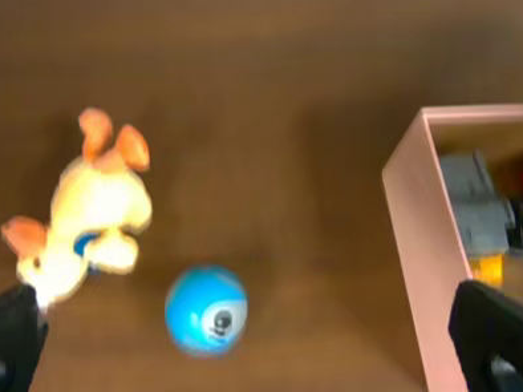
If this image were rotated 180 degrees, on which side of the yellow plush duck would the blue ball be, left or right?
left
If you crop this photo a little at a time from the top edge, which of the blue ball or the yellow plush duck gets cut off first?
the yellow plush duck
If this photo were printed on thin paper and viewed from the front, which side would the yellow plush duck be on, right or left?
left
